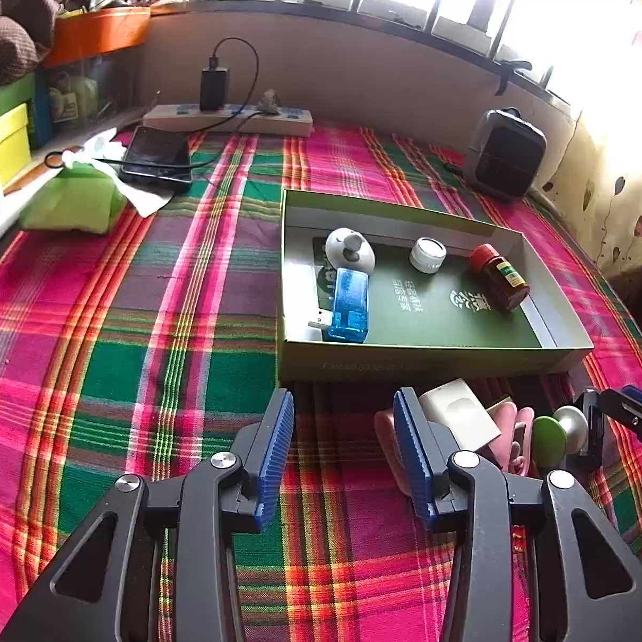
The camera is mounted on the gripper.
Operator: Would sliding the white charger a little leftward in the image bring it nearer to the green-and-white spool?
Options: no | yes
Robot: no
Operator: Making a two-panel strip of the green-and-white spool and the white charger arranged as they are in the photo, which panel goes on the right, the green-and-white spool or the white charger?
Options: the white charger | the green-and-white spool
Robot: the green-and-white spool
Operator: In a re-render with exponential distance fog, which would show stronger contrast, the white charger or the white round gadget?
Options: the white round gadget | the white charger
Robot: the white charger
Operator: To slide the red-capped brown bottle at (498, 276) toward the phone, which way should I push it, left or right, from the camera's view?
Options: left | right
Robot: left
Operator: To swap the red-capped brown bottle at (498, 276) and the phone, which way should someone at the camera slide the red-capped brown bottle at (498, 276), left or right?
Options: left | right
Robot: left
Operator: Scanning the photo from the right edge inward, does the white round gadget show up earlier than the power strip?
Options: yes | no
Robot: yes
